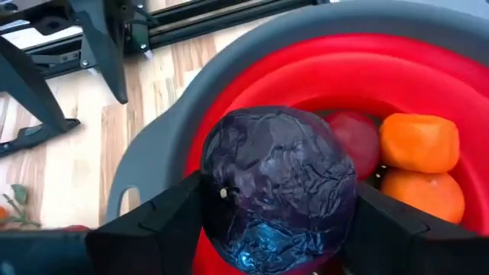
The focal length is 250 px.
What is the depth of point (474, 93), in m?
0.134
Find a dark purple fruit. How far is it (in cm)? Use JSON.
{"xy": [280, 189], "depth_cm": 7.8}
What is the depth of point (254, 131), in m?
0.086
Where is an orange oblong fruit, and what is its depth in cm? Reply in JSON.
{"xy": [420, 142], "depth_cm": 12.9}
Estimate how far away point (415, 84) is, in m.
0.148
